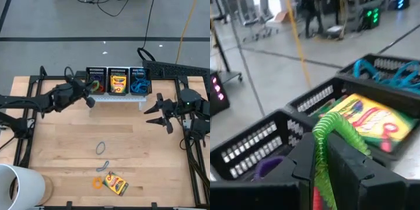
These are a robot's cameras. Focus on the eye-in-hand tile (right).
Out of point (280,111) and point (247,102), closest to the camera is point (280,111).
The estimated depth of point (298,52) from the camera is 376 cm.
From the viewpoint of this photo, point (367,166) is 7 cm away.
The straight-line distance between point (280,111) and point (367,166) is 19 cm.
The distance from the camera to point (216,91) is 222 cm.
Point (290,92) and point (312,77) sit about 48 cm from each other.
